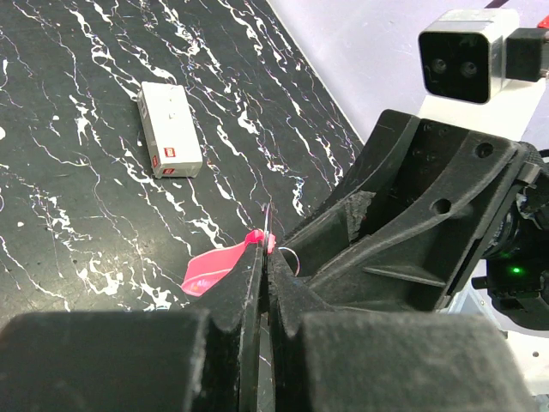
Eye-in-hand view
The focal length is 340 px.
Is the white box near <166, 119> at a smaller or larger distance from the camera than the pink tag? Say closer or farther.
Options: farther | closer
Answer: farther
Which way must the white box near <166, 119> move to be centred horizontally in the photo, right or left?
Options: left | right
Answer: right
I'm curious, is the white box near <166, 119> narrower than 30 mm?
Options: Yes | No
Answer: No
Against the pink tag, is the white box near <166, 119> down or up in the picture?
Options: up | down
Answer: up
